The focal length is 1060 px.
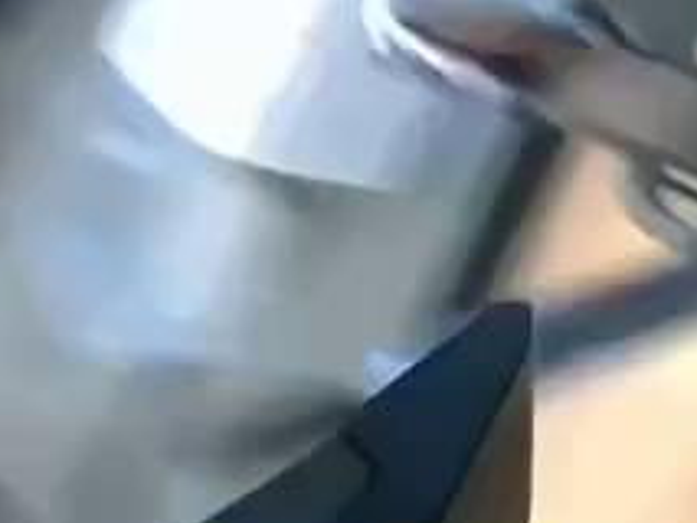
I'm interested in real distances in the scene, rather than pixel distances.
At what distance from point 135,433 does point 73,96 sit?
75.6cm

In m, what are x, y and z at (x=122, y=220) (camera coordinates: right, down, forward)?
(-0.406, -0.080, 2.063)

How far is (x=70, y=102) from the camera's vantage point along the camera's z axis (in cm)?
228.6

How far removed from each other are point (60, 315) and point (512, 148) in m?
1.843

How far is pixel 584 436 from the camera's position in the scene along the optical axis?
38.7 centimetres

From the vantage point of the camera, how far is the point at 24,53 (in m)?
2.475

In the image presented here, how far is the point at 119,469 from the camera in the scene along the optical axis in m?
1.938

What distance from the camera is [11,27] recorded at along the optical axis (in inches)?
100.01

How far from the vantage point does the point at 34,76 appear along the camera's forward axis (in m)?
2.415

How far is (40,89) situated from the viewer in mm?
2381

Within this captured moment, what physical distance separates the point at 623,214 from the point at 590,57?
207 millimetres

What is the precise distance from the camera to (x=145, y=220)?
2.009m

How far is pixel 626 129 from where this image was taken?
7.56 inches

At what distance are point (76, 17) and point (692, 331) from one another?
2.157 m

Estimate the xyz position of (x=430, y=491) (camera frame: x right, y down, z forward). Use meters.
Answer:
(0.006, 0.015, 0.069)

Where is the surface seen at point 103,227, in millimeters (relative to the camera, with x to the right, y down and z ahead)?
(-450, -69, 2104)

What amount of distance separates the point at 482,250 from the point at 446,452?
0.353 meters
